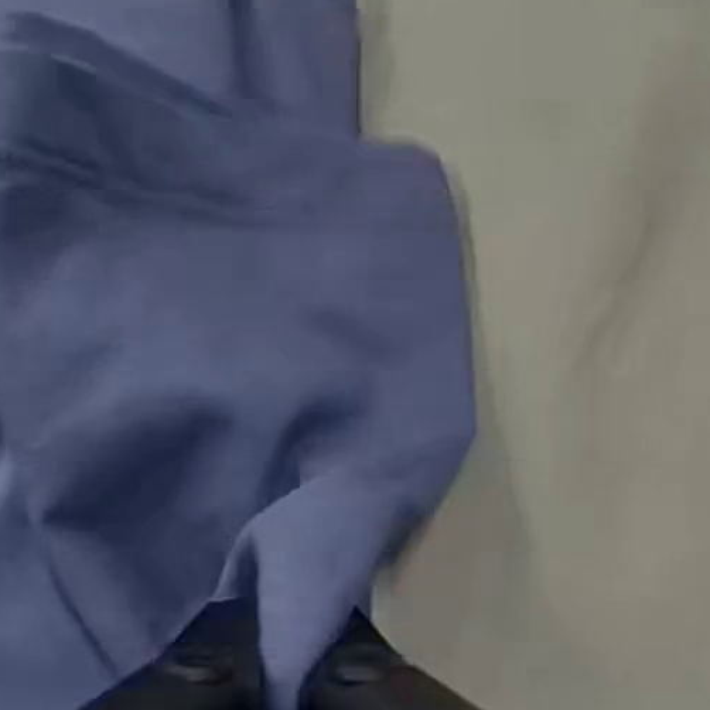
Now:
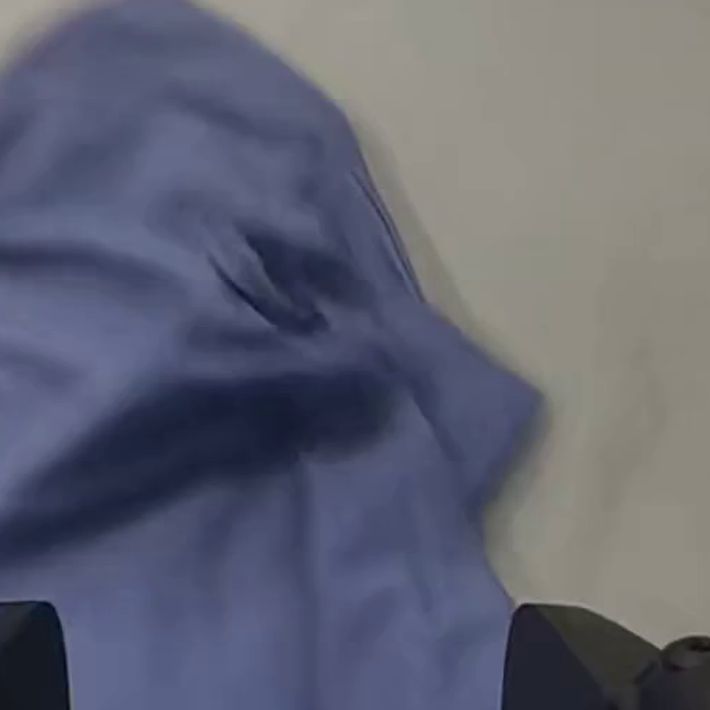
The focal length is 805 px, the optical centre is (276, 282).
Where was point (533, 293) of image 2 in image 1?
out of view
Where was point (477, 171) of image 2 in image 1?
out of view
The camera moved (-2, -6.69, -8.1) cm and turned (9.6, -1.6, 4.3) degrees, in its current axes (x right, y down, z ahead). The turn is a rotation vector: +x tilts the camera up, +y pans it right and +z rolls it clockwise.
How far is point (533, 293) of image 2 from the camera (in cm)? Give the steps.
Same point in image 1: out of view, so can't triangulate
Depth ~ 28.1 cm
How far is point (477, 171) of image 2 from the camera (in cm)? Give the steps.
Same point in image 1: out of view, so can't triangulate
Depth ~ 32.2 cm
